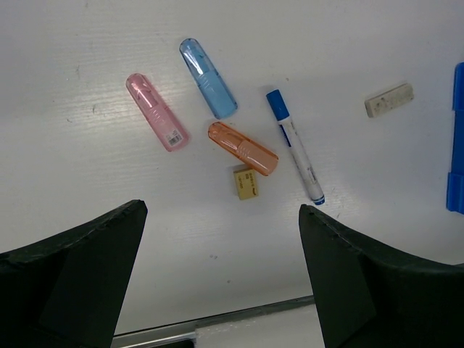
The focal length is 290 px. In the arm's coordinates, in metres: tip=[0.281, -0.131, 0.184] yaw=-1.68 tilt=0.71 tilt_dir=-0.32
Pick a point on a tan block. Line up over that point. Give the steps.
Tan block: at (246, 182)
Spot straight below the gripper: (200, 162)
Error right in the image ≈ 0.051 m
Error up in the image ≈ -0.022 m
Image right, in the arm's axes = (cos(yaw), sin(yaw)) = (cos(-1.68), sin(-1.68)) = (-0.109, -0.994)
Image up, in the arm's axes = (-sin(yaw), cos(yaw)) = (0.994, -0.109)
Move = error right × image right + error up × image up = 0.051 × (-0.109, -0.994) + (-0.022) × (0.994, -0.109) = (-0.027, -0.048) m
New position = tip + move = (0.281, -0.131) + (-0.027, -0.048) = (0.254, -0.179) m
Distance to move = √((-0.027)² + (-0.048)²) = 0.055 m
Already lined up (within 0.02 m)? 0.055 ≥ 0.02, so no
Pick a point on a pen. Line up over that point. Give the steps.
Pen: at (295, 155)
Spot straight below the gripper: (200, 162)
Error right in the image ≈ 0.106 m
Error up in the image ≈ 0.008 m
Image right, in the arm's axes = (cos(yaw), sin(yaw)) = (cos(-1.68), sin(-1.68)) = (-0.109, -0.994)
Image up, in the arm's axes = (-sin(yaw), cos(yaw)) = (0.994, -0.109)
Move = error right × image right + error up × image up = 0.106 × (-0.109, -0.994) + 0.008 × (0.994, -0.109) = (-0.004, -0.106) m
New position = tip + move = (0.281, -0.131) + (-0.004, -0.106) = (0.277, -0.237) m
Distance to move = √((-0.004)² + (-0.106)²) = 0.106 m
Already lined up (within 0.02 m)? 0.106 ≥ 0.02, so no
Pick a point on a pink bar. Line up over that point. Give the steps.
Pink bar: at (156, 112)
Spot straight below the gripper: (200, 162)
Error right in the image ≈ -0.044 m
Error up in the image ≈ 0.054 m
Image right, in the arm's axes = (cos(yaw), sin(yaw)) = (cos(-1.68), sin(-1.68)) = (-0.109, -0.994)
Image up, in the arm's axes = (-sin(yaw), cos(yaw)) = (0.994, -0.109)
Move = error right × image right + error up × image up = -0.044 × (-0.109, -0.994) + 0.054 × (0.994, -0.109) = (0.058, 0.038) m
New position = tip + move = (0.281, -0.131) + (0.058, 0.038) = (0.339, -0.093) m
Distance to move = √(0.058² + 0.038²) = 0.069 m
Already lined up (within 0.02 m)? 0.069 ≥ 0.02, so no
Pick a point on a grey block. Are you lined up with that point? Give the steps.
Grey block: at (388, 99)
Spot straight below the gripper: (200, 162)
Error right in the image ≈ 0.217 m
Error up in the image ≈ 0.071 m
Image right, in the arm's axes = (cos(yaw), sin(yaw)) = (cos(-1.68), sin(-1.68)) = (-0.109, -0.994)
Image up, in the arm's axes = (-sin(yaw), cos(yaw)) = (0.994, -0.109)
Move = error right × image right + error up × image up = 0.217 × (-0.109, -0.994) + 0.071 × (0.994, -0.109) = (0.047, -0.223) m
New position = tip + move = (0.281, -0.131) + (0.047, -0.223) = (0.328, -0.354) m
Distance to move = √(0.047² + (-0.223)²) = 0.228 m
Lined up (within 0.02 m)? 0.228 ≥ 0.02, so no
